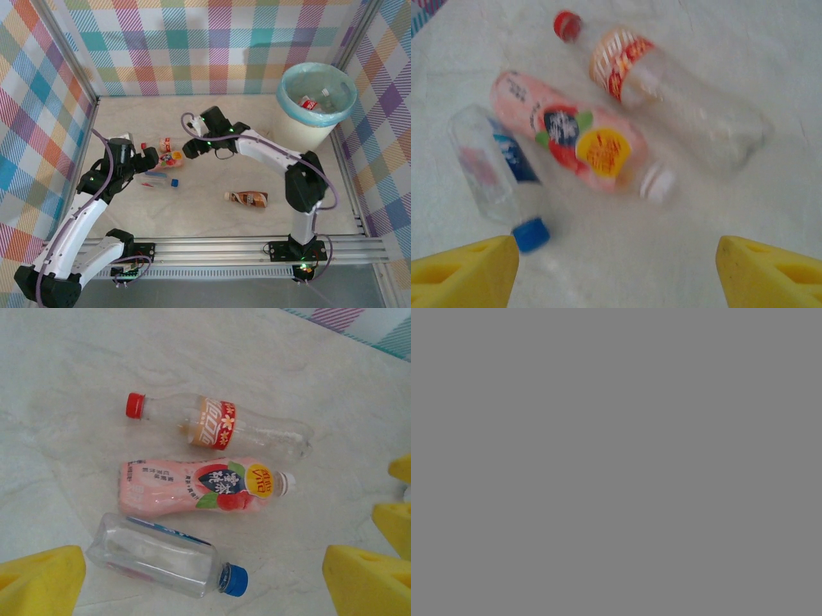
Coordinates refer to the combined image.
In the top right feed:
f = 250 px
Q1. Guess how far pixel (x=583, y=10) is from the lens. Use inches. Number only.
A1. 12.7

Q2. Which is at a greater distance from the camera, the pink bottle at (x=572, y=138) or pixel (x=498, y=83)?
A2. pixel (x=498, y=83)

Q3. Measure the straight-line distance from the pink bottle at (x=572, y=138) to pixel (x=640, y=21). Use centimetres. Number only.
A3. 18.0

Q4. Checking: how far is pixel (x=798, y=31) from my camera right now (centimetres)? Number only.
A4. 24.0

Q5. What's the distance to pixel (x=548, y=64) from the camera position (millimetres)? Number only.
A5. 317

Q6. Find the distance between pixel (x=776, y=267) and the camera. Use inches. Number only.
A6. 2.7

